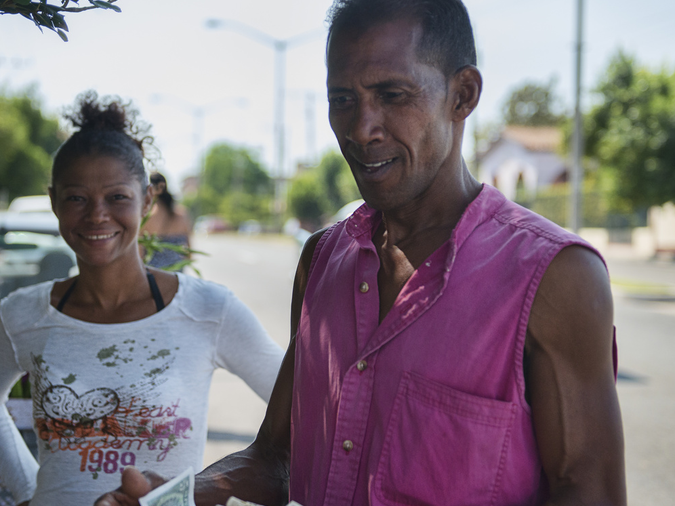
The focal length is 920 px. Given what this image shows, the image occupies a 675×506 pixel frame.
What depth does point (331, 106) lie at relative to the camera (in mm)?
1638

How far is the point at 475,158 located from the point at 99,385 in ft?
155

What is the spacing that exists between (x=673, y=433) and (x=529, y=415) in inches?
220

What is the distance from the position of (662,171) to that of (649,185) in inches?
27.1

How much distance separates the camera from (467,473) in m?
1.45

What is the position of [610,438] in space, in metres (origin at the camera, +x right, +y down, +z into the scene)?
(0.41, 0.28, 1.40)

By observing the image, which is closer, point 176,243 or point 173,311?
point 173,311

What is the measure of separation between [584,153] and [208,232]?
4210 cm

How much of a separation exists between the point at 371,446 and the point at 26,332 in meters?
1.15

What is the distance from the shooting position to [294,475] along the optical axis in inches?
67.8

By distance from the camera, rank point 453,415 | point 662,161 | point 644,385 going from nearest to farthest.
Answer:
point 453,415 → point 644,385 → point 662,161

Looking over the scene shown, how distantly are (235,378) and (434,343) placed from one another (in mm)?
6881

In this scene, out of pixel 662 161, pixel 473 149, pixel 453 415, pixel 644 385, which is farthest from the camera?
pixel 473 149

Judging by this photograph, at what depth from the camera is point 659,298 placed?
1515 cm

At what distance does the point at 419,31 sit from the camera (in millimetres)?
1566

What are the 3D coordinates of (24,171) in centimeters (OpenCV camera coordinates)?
(-757, -198, 2197)

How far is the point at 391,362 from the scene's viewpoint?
1515mm

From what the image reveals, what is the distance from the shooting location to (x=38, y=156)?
23.9 metres

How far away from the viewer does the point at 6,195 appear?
22758 mm

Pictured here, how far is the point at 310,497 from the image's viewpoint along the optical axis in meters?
1.64

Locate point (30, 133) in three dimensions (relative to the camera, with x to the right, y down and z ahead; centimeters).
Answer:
(-1133, -441, 3361)

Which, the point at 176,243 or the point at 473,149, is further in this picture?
the point at 473,149

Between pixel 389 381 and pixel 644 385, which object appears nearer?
pixel 389 381
